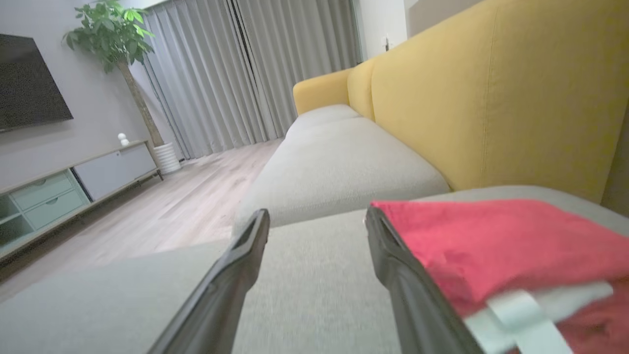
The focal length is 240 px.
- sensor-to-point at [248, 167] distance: 7.9 feet
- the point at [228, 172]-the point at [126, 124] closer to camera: the point at [228, 172]
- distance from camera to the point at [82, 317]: 1.0 feet
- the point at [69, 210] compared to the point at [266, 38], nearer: the point at [69, 210]
